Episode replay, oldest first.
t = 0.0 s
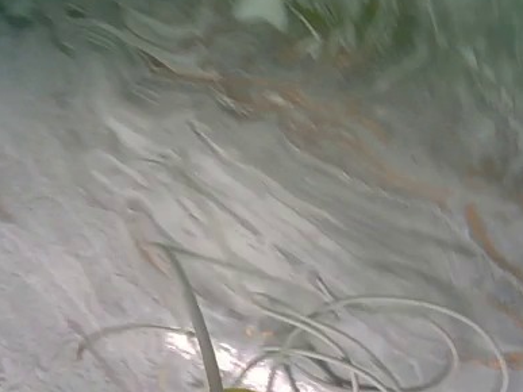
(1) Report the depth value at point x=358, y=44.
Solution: Approximately 19.0 centimeters
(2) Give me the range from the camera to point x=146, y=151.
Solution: Approximately 22.6 centimeters
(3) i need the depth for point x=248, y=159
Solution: Approximately 20.7 centimeters
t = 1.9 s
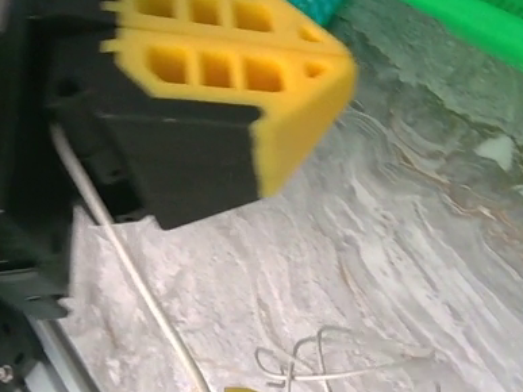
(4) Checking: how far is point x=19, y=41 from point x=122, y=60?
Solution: Approximately 2.4 centimeters
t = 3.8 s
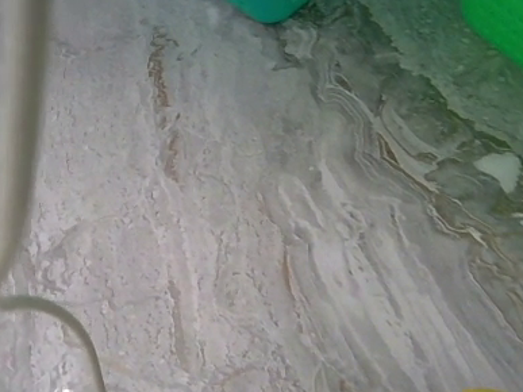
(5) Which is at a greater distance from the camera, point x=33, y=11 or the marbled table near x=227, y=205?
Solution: Point x=33, y=11
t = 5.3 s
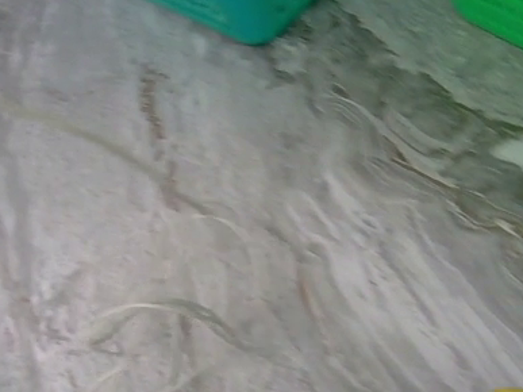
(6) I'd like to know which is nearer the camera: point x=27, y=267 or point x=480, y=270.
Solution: Point x=480, y=270
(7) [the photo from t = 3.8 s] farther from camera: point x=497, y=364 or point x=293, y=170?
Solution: Point x=293, y=170
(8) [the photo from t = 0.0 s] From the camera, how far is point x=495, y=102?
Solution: Approximately 17.3 centimeters
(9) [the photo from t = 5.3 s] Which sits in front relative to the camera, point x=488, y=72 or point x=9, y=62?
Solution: Point x=488, y=72
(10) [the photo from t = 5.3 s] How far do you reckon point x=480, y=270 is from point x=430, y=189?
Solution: Approximately 4.4 centimeters
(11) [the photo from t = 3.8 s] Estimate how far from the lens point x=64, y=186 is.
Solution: Approximately 30.3 centimeters
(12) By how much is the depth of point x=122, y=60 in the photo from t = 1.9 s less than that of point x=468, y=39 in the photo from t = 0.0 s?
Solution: 5.7 centimeters
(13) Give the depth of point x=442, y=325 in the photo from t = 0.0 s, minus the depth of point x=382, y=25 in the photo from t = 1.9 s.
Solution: -20.0 centimeters
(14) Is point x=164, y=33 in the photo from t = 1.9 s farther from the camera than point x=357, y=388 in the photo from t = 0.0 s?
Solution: No
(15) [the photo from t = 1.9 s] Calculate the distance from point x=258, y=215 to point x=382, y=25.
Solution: Approximately 15.8 centimeters
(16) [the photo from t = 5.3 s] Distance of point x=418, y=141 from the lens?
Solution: Approximately 25.9 centimeters
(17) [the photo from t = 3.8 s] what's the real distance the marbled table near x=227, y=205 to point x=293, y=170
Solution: Approximately 3.9 centimeters
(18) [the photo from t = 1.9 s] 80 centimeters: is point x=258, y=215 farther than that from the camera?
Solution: No
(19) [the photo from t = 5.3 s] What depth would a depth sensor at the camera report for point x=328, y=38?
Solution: Approximately 31.3 centimeters
